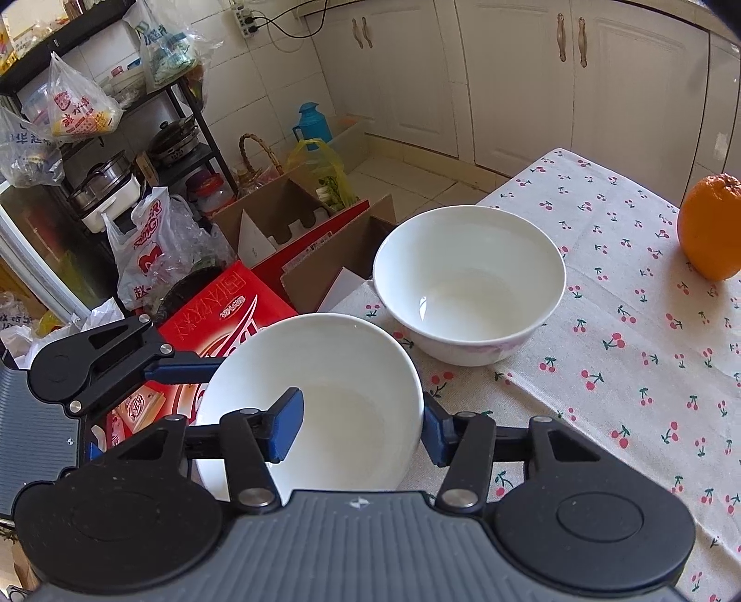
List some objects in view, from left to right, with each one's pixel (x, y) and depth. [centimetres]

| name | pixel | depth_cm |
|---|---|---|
| metal cooking pot | [102, 179] | 83.0 |
| white plastic bag | [166, 243] | 91.5 |
| metal cooking pot | [176, 140] | 104.0 |
| red cardboard box | [231, 309] | 50.3 |
| wicker basket | [247, 176] | 105.7 |
| brown cardboard box | [291, 197] | 92.7 |
| blue thermos jug | [312, 124] | 132.8 |
| yellow plastic bag | [336, 191] | 112.2 |
| brown cardboard box | [354, 247] | 69.7 |
| white cabinet | [383, 62] | 109.2 |
| white cabinet | [519, 56] | 68.9 |

